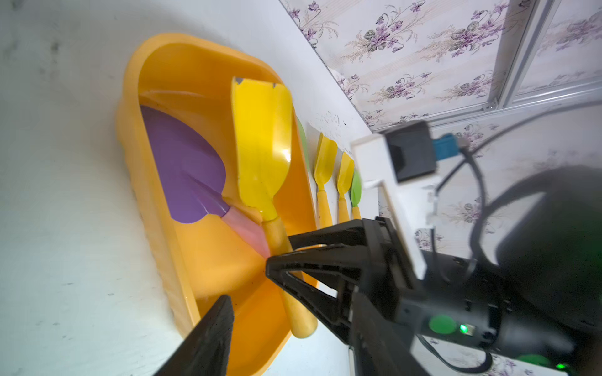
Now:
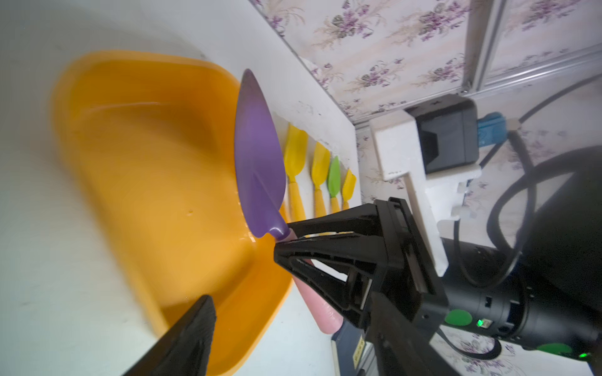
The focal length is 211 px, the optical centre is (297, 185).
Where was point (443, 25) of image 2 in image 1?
[475, 42]
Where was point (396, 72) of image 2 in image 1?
[421, 86]
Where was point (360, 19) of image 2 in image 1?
[392, 34]
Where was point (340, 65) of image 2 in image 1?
[367, 76]
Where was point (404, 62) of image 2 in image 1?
[431, 76]
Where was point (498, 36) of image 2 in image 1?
[531, 56]
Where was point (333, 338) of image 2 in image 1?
[350, 348]
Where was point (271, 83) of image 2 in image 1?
[305, 94]
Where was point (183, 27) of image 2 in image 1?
[236, 42]
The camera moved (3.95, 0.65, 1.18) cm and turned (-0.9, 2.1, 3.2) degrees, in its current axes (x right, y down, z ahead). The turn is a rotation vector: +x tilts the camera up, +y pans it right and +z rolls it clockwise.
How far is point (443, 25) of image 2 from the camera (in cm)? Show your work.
Match in image 1: (475, 42)
Lens distortion: small, but non-square pixels can throw off triangulation
Estimated depth ≈ 49.2 cm
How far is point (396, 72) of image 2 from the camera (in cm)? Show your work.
Match in image 1: (421, 86)
Lens distortion: small, but non-square pixels can throw off triangulation
Estimated depth ≈ 63.5 cm
